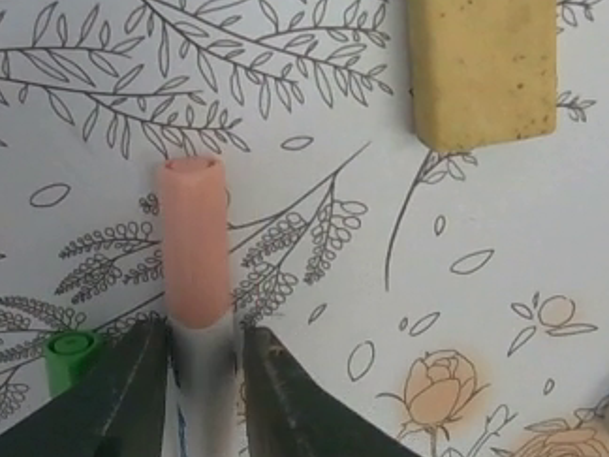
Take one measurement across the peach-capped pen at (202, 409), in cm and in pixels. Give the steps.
True size ≈ 1.2 cm
Opposite edges: (177, 411), (234, 408)
Size in the image = √((234 − 177)² + (411 − 408)²) = 57 px
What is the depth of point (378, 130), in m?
0.138
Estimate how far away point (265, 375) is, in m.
0.112
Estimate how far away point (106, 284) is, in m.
0.146
